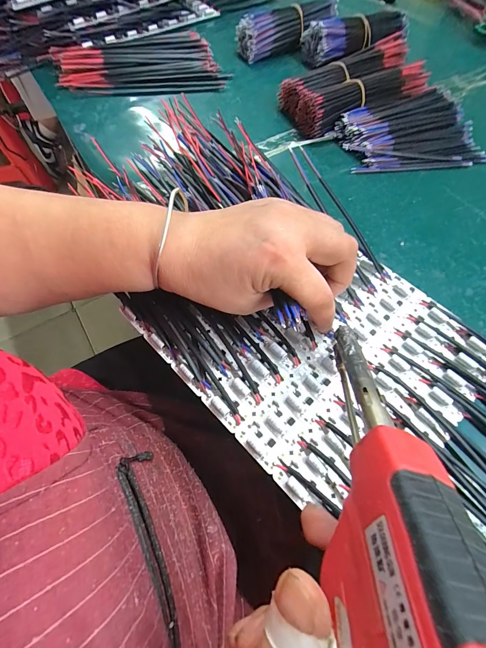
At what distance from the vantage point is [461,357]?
234 mm

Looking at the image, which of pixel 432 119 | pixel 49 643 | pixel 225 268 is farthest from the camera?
pixel 432 119

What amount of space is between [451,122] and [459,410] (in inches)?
13.78

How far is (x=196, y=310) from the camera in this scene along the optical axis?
247mm

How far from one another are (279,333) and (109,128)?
0.333m

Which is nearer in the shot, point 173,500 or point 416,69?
point 173,500

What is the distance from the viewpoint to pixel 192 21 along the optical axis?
0.489 metres

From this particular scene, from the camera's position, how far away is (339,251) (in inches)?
7.70

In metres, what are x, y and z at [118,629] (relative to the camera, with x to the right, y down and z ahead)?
(-0.055, 0.135, 0.134)

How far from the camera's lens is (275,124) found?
384 mm

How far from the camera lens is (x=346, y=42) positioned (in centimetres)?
42.3

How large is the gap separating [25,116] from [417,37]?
1280 mm

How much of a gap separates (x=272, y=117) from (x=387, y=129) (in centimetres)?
14.2

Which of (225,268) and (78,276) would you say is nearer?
(225,268)

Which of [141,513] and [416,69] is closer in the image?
[141,513]

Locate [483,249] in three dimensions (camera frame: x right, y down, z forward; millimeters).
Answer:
(234, -72, 294)

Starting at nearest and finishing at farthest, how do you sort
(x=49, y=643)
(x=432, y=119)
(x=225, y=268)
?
(x=49, y=643) < (x=225, y=268) < (x=432, y=119)

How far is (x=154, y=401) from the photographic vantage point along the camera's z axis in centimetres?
32.3

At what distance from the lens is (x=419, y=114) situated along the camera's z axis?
355mm

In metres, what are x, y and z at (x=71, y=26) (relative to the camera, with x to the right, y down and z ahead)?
(-0.238, -0.413, 0.420)

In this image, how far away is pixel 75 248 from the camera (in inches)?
7.90

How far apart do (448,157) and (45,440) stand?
1.532ft

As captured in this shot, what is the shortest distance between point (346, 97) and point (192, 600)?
19.74 inches
